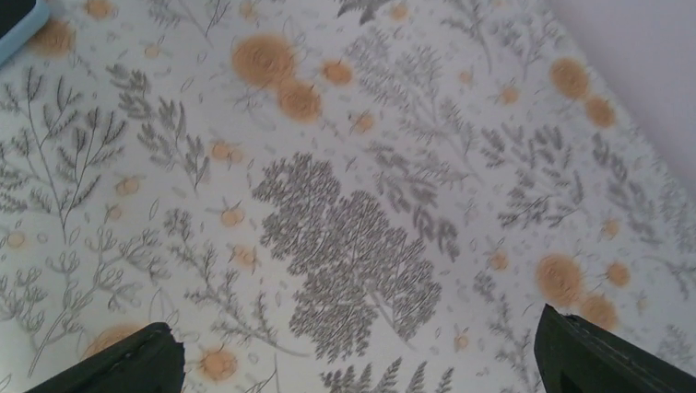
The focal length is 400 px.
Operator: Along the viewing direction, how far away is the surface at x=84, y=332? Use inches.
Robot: The depth is 9.3 in.
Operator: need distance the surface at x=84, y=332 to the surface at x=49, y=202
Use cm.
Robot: About 8.3 cm apart.
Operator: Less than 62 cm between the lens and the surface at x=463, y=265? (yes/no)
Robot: Yes
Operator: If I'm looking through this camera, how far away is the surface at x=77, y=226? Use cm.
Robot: Looks like 24.9 cm.
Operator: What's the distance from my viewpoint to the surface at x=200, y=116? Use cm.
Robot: 28.0 cm or so.
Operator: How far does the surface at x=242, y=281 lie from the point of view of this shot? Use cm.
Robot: The depth is 25.8 cm.
